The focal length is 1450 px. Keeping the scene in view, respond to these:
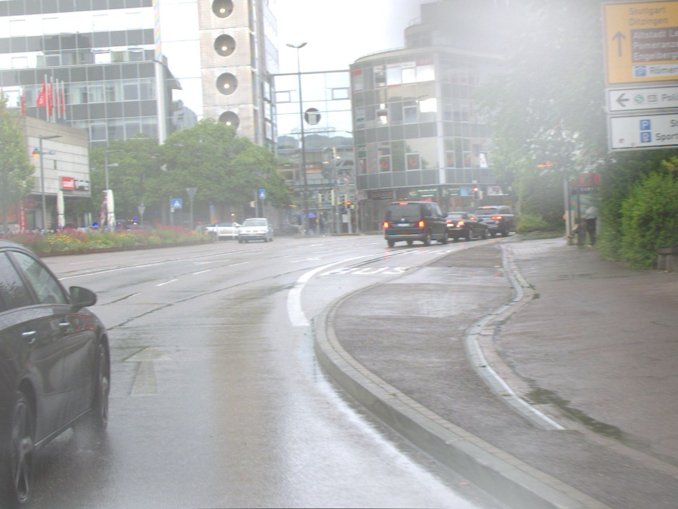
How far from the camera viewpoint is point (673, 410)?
32.1 ft

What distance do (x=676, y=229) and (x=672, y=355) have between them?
18.8m

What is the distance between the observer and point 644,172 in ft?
115

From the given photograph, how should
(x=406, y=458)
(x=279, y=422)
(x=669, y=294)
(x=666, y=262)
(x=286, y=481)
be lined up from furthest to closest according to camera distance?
(x=666, y=262) → (x=669, y=294) → (x=279, y=422) → (x=406, y=458) → (x=286, y=481)

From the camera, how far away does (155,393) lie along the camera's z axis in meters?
12.6

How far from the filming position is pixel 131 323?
21304 mm

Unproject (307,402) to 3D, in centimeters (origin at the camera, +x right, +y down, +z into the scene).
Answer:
(-26, 120, 1183)

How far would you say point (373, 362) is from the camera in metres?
13.3

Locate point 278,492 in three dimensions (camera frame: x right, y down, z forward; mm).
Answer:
(-336, 1307, 8037)

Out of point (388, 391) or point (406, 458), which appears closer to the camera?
point (406, 458)

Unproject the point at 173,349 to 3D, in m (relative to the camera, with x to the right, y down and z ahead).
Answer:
(-1.90, 1.08, 16.56)

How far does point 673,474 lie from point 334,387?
540 cm

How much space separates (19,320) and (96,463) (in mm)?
1673

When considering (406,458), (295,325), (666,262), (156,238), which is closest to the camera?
(406,458)

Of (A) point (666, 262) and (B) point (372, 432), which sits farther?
(A) point (666, 262)

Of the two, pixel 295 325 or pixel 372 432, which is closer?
pixel 372 432

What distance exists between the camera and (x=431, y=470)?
864cm

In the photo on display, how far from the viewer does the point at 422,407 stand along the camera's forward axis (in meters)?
10.4

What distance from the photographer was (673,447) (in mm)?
8625

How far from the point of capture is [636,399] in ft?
34.7

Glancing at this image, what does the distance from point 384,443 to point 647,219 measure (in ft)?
77.0

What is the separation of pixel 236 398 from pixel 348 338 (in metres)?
3.92

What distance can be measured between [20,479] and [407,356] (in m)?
7.26
